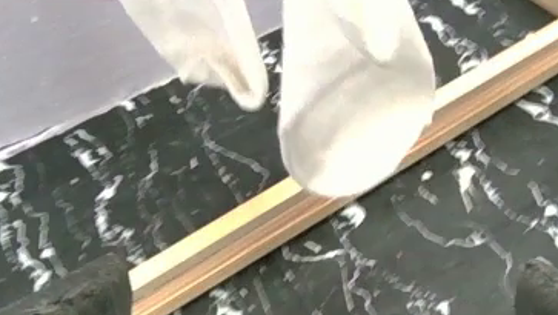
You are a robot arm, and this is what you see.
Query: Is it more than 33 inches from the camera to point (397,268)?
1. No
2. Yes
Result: 1.
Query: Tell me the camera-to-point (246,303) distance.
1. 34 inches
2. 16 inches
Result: 2.
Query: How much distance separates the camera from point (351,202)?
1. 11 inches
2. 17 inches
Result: 2.
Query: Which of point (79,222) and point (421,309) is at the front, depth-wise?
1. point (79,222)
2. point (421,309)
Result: 2.
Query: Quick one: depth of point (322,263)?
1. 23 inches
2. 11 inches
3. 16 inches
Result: 3.
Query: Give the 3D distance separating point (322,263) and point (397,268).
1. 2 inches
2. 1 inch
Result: 1.
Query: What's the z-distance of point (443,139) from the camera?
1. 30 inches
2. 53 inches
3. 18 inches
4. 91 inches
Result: 3.
